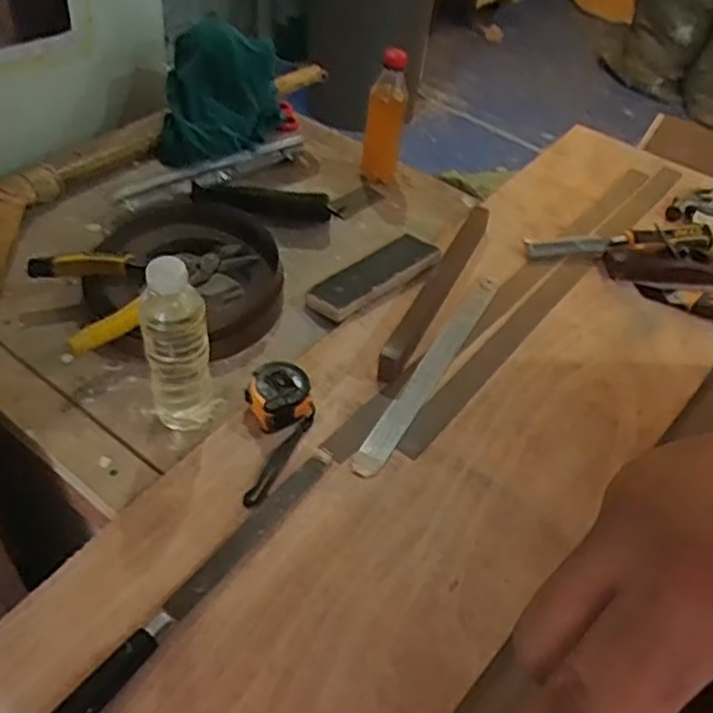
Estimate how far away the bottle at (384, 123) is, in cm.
97.4
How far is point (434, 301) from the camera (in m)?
0.826
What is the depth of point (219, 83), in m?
0.910
